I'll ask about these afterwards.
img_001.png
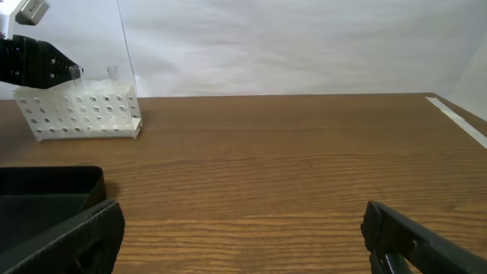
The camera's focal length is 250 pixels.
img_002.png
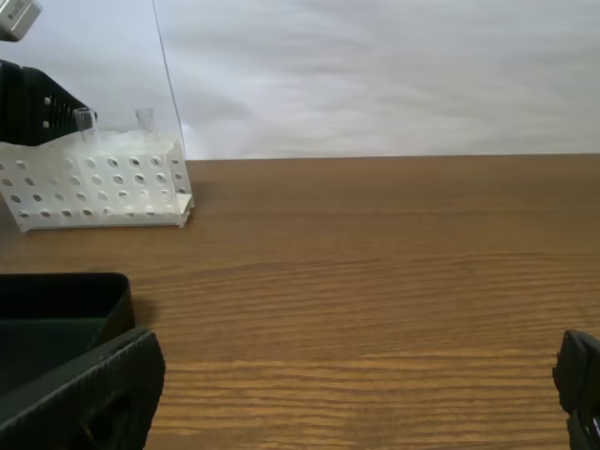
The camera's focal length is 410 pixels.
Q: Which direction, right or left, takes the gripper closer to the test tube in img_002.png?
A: left
